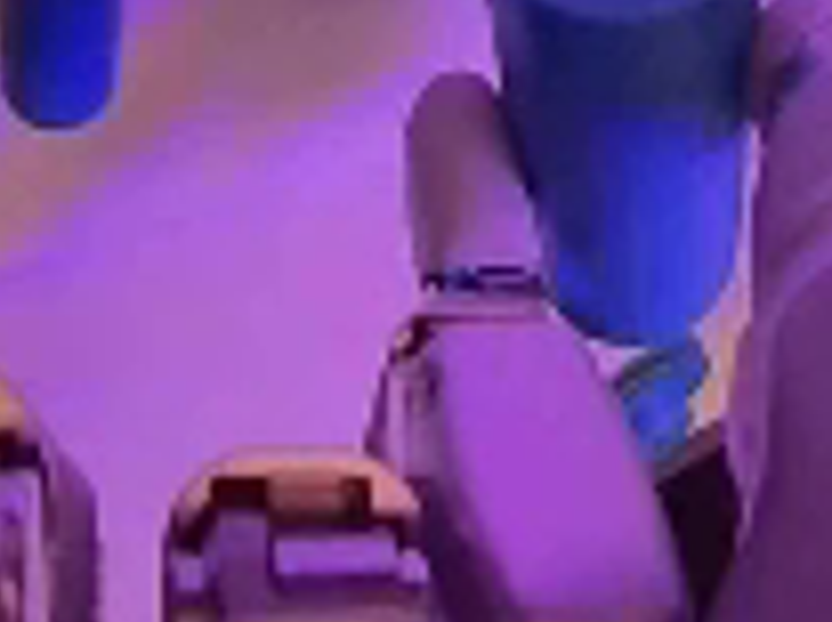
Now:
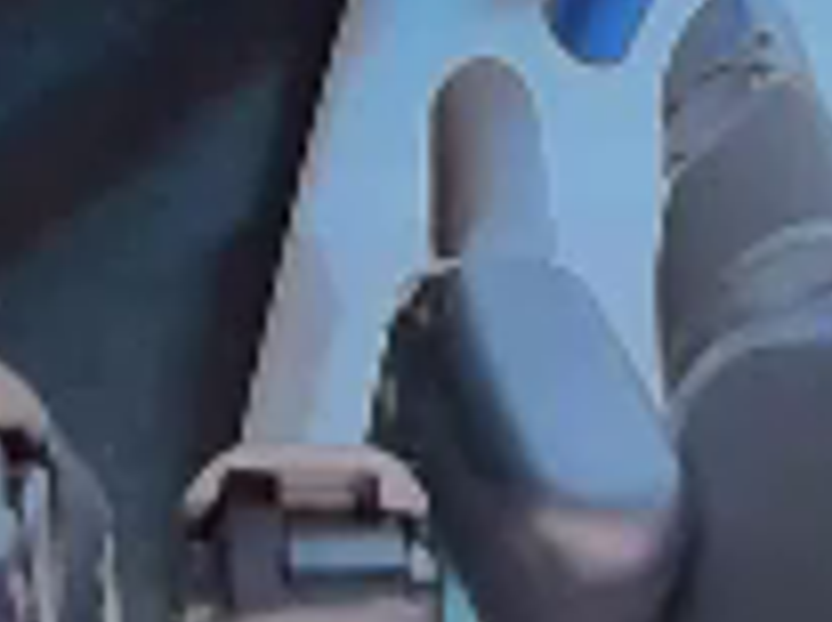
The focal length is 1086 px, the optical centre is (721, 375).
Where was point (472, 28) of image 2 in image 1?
out of view
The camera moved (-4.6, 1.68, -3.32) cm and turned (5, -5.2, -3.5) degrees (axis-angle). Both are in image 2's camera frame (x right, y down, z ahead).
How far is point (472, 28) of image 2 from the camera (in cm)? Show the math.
Match in image 1: out of view, so can't triangulate
Depth by eye ≈ 15.3 cm
